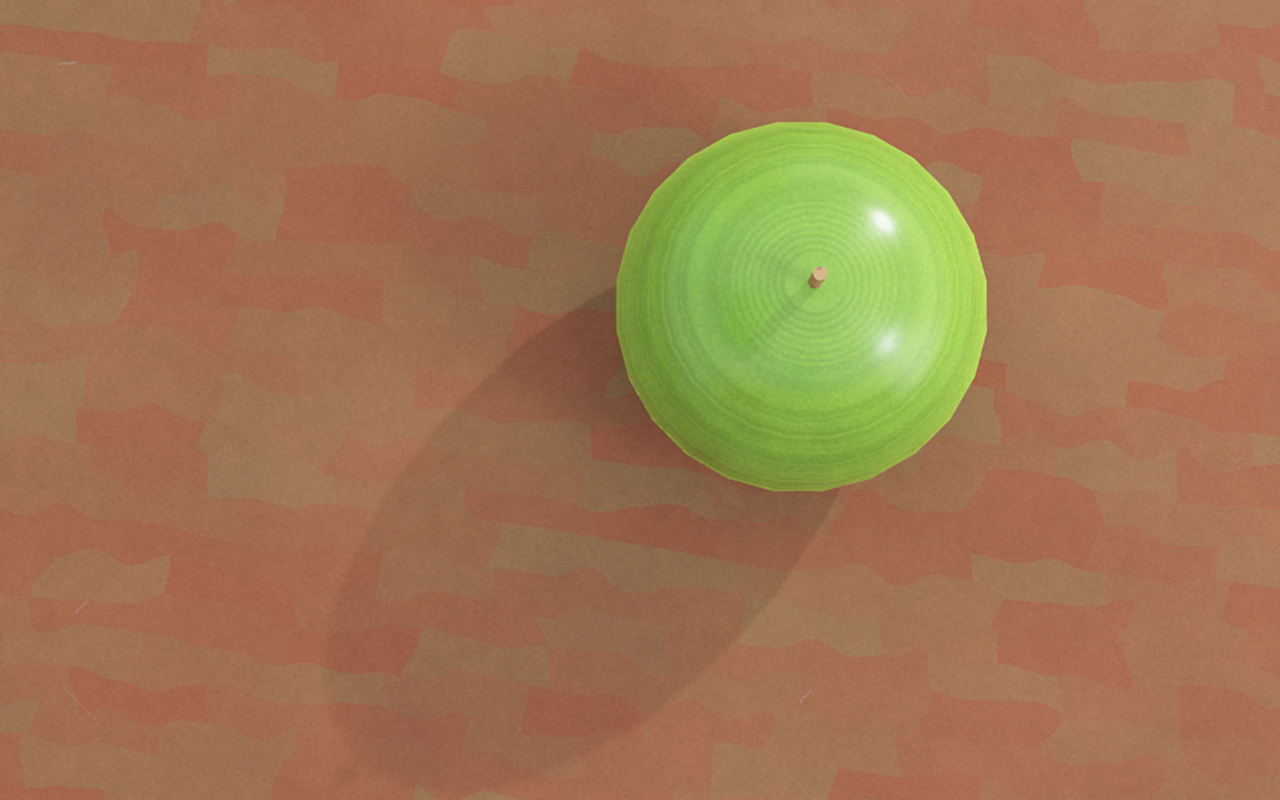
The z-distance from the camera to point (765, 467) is 35.4 centimeters.
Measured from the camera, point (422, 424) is 40.3 centimeters away.
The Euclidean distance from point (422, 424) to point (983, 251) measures 12.7 centimeters.
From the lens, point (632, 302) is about 35.6 centimeters away.
